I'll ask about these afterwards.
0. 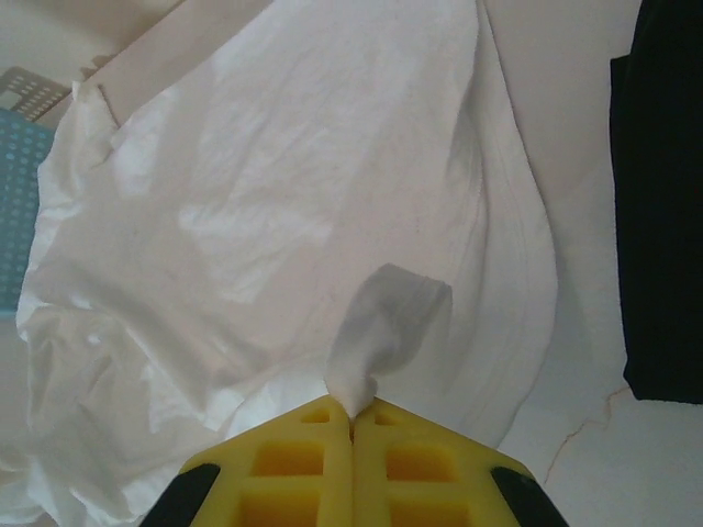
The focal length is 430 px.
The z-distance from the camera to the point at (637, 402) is 18.3 centimetres.
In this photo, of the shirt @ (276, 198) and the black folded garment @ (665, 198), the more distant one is the shirt.
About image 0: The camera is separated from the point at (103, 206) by 50.7 centimetres.
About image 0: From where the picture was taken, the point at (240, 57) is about 39.5 centimetres away.
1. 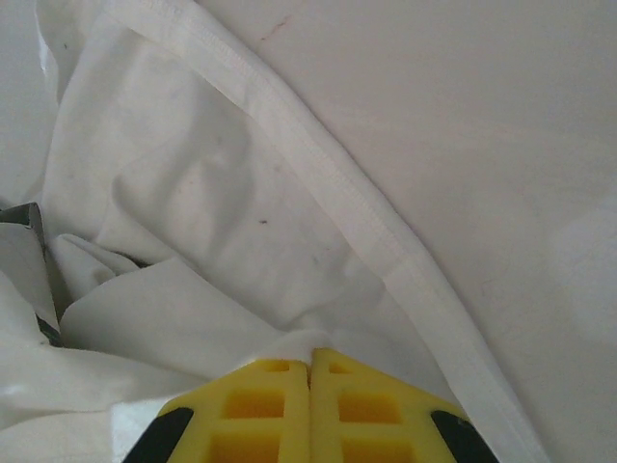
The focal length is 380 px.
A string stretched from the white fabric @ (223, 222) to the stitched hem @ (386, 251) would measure 8.0 centimetres.
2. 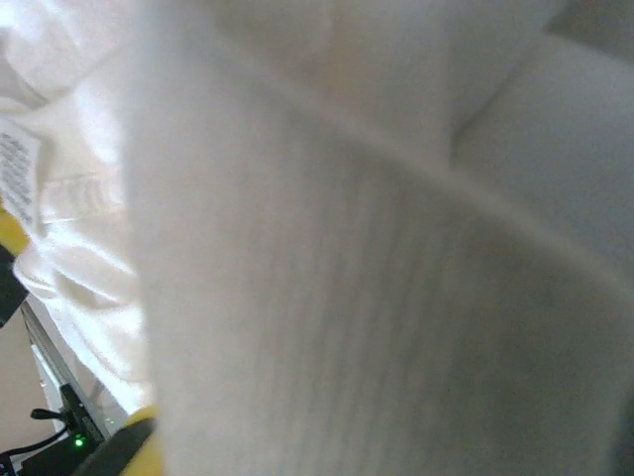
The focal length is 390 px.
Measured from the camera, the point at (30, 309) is 56.2 centimetres away.
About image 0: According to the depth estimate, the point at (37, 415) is 51.4 centimetres from the camera.
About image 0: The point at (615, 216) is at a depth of 18.5 centimetres.
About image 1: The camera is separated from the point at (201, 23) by 18.6 centimetres.
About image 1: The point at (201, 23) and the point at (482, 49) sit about 13.2 centimetres from each other.
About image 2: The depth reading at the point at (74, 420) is 45.8 centimetres.
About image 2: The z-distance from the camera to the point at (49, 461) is 39.2 centimetres.
